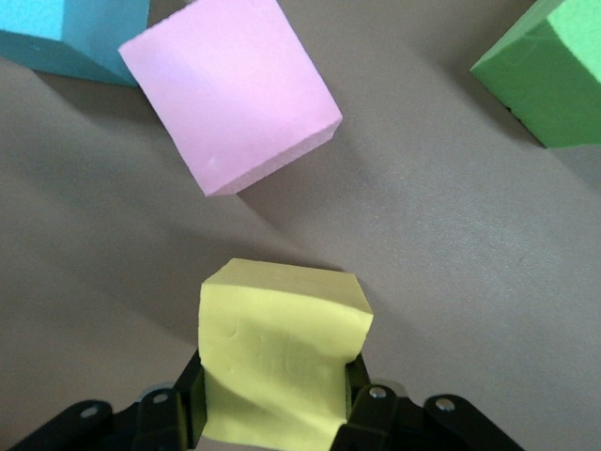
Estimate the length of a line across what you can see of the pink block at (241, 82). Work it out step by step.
True size: about 5.8 cm
Endpoints: (165, 128), (302, 46)
Size in the image = sqrt((302 - 165)^2 + (128 - 46)^2) = 160 px
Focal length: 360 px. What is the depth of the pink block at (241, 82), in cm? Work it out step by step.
Distance from the camera = focal length * true size / size in the image = 360 * 5.8 / 160 = 13.1 cm
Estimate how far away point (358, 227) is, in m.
0.196
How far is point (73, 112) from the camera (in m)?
0.192
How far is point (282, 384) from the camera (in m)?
0.132
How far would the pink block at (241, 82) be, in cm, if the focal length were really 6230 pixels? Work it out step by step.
Distance from the camera = focal length * true size / size in the image = 6230 * 5.8 / 160 = 225.8 cm
